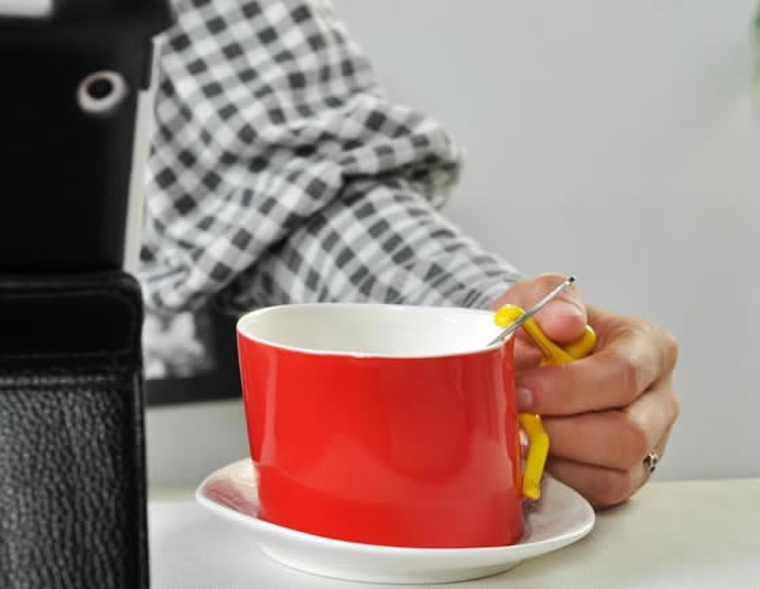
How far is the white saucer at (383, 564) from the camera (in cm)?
85.8
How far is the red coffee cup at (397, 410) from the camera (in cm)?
84.7
